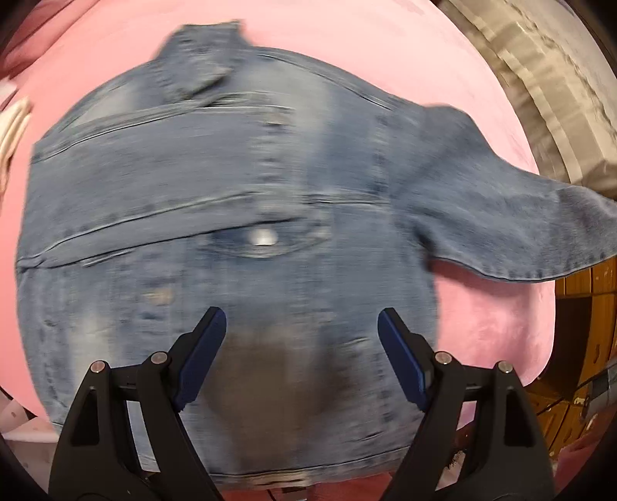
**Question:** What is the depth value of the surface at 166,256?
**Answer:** ~210 millimeters

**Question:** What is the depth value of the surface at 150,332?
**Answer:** ~192 millimeters

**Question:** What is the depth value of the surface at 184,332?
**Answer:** ~200 millimeters

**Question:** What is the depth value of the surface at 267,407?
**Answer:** ~199 millimeters

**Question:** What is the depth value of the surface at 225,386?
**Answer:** ~195 millimeters

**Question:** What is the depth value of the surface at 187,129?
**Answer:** ~226 millimeters

